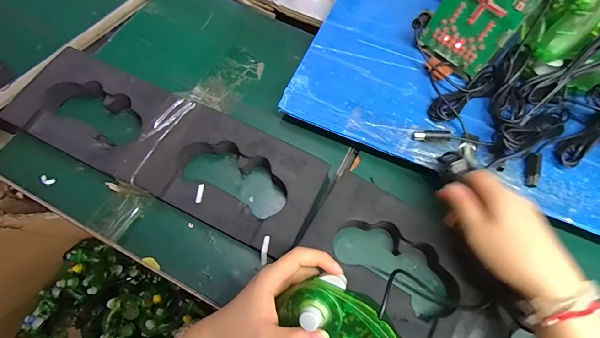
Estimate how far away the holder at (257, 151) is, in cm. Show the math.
Edges: (162, 139), (307, 216)
True size ≈ 19.9 cm
Size in pixels = sqrt((307 - 162)^2 + (216 - 139)^2) = 164 px
Focal length ≈ 320 px
Distance = focal length * true size / size in pixels = 320 * 19.9 / 164 = 38.8 cm
